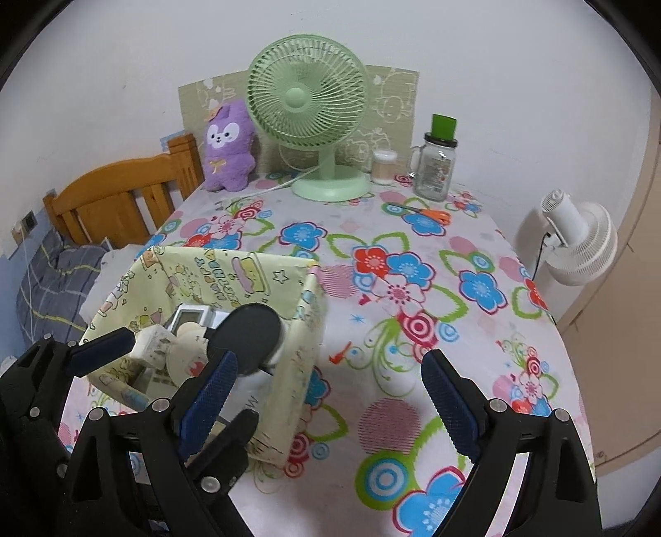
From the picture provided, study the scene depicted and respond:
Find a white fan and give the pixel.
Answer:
(578,244)

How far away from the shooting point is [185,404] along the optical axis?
7.0 centimetres

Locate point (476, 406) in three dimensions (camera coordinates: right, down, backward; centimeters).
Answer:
(5.0, 4.2, -6.8)

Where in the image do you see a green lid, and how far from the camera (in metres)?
(444, 127), 0.399 metres

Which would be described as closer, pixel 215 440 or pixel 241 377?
pixel 215 440

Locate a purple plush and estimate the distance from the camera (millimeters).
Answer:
(229, 147), 486 millimeters

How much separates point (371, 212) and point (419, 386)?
330 millimetres

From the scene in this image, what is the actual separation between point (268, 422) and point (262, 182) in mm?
570

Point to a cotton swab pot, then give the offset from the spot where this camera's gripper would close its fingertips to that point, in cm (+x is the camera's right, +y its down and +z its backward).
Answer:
(383, 165), offset (12.4, -30.3, -39.9)

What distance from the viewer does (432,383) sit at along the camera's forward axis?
0.099 m

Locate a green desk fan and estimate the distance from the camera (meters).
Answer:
(308, 103), 0.323 meters

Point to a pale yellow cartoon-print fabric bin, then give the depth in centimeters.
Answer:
(207,269), 23.5 centimeters

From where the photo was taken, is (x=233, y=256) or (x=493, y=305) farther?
(x=493, y=305)

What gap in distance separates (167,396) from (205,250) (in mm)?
147

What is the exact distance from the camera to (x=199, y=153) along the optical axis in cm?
58.0

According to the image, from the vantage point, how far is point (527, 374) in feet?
0.729

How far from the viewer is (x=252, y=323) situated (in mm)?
216

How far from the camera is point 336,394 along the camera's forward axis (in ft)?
0.747

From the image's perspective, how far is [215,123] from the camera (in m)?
0.475

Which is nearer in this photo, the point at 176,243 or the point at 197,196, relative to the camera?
the point at 176,243

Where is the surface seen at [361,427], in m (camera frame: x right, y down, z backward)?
(0.030, 0.131, -0.204)

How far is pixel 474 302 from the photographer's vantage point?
305 millimetres

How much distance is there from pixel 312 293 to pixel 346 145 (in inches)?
20.58
